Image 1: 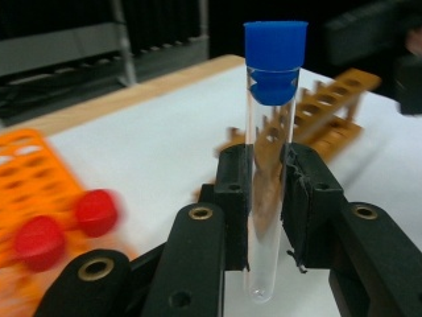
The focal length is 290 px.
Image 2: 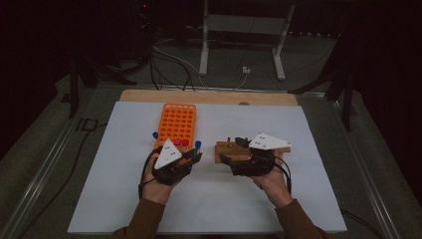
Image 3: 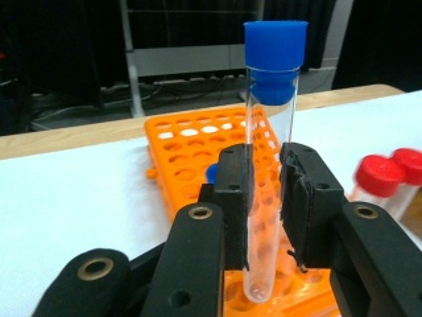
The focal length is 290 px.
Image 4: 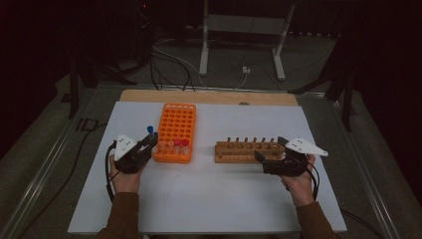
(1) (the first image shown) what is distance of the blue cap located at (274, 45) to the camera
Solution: ~6.0 cm
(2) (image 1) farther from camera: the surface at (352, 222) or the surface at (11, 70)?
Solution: the surface at (11, 70)
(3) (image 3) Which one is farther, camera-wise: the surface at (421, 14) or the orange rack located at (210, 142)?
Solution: the surface at (421, 14)
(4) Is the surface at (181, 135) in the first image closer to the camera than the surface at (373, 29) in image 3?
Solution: yes
